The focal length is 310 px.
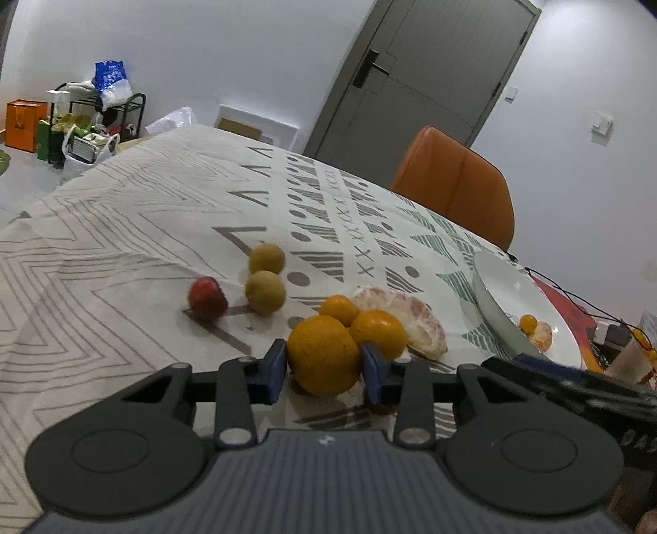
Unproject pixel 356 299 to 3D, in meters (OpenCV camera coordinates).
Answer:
(0.023, 0.018, 0.227)

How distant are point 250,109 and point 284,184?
138.3 cm

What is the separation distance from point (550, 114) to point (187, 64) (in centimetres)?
186.6

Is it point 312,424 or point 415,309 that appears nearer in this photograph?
point 312,424

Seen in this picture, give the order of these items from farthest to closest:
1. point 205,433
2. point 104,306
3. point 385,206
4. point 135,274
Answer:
point 385,206 → point 135,274 → point 104,306 → point 205,433

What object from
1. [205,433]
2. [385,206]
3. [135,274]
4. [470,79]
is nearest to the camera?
[205,433]

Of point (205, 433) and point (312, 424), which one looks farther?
point (312, 424)

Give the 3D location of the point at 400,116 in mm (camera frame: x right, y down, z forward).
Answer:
(416, -883, 1504)

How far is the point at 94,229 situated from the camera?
17.3cm

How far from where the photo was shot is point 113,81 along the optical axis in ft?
3.594

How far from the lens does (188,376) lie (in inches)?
3.40

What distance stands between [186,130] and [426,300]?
412 millimetres

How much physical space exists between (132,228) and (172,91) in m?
1.656

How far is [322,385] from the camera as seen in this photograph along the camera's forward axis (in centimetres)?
13.3

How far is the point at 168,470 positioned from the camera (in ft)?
0.145

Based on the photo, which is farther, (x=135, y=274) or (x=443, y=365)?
(x=443, y=365)

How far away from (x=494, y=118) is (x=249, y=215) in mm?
1789

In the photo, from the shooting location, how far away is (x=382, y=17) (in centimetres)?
115.2

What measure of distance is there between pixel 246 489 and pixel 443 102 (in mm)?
1863

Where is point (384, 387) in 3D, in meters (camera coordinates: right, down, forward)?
(0.020, 0.039, 0.098)

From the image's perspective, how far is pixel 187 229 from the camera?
0.215 metres

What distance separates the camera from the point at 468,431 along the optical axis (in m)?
0.057

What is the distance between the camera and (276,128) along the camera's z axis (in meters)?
1.504
